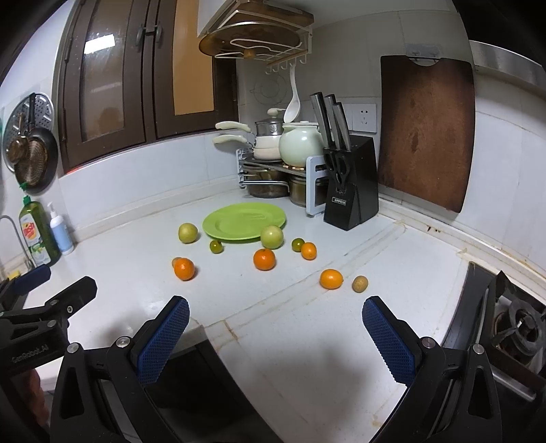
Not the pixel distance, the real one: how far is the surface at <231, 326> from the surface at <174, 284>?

About 151 mm.

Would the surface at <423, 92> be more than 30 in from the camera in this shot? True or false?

false

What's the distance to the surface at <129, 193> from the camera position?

The depth is 602 mm.

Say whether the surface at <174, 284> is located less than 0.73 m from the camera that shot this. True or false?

true

